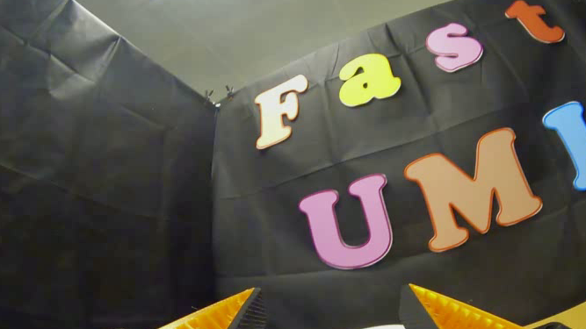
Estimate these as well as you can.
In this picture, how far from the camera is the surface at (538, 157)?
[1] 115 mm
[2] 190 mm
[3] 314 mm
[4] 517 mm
4
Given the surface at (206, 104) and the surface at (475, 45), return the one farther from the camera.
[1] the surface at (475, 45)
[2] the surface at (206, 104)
2
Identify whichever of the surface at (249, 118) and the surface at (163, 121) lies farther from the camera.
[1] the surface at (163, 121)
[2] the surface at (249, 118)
2
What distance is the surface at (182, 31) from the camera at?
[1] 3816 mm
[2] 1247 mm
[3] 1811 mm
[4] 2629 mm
3
